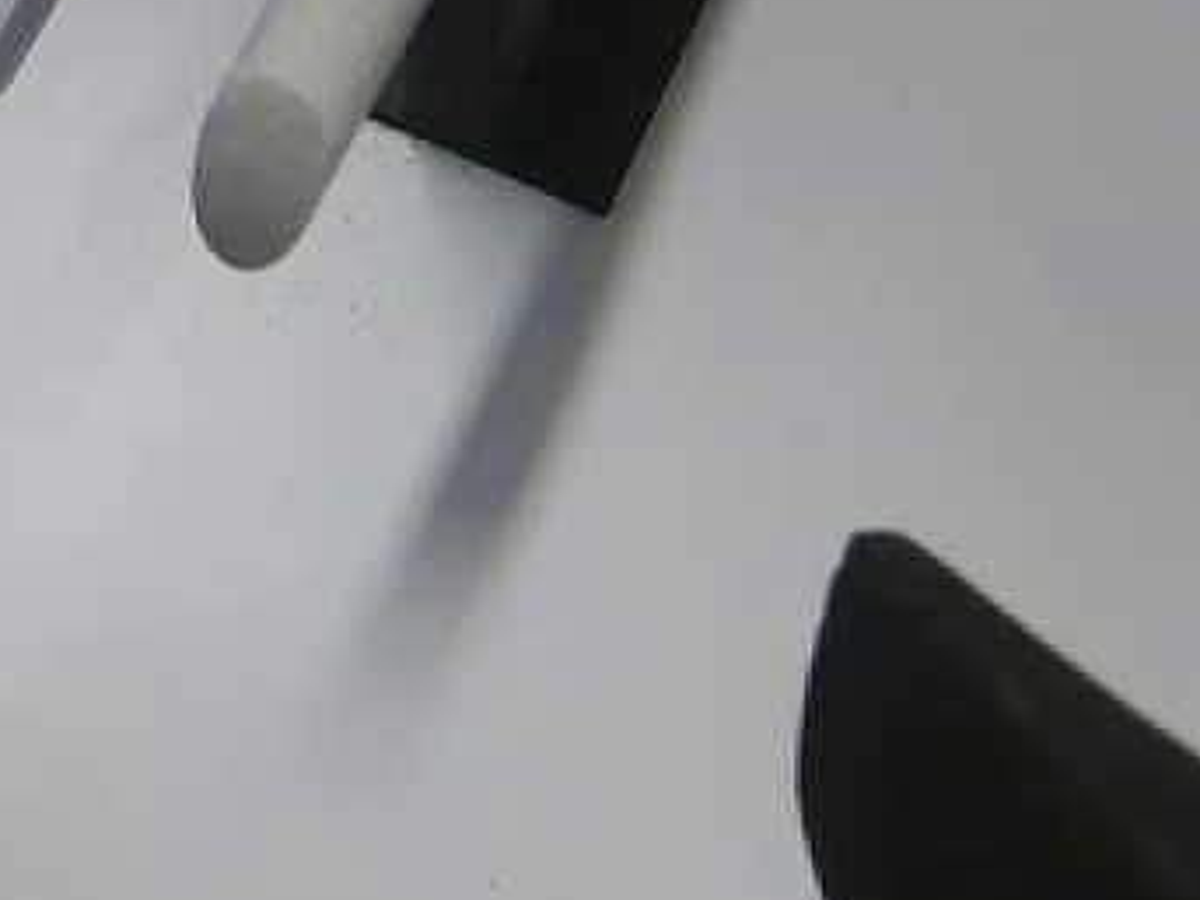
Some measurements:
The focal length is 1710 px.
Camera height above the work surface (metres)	0.346
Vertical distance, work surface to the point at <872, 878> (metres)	0.233
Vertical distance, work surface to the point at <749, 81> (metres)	0.000
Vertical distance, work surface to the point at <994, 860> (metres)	0.250
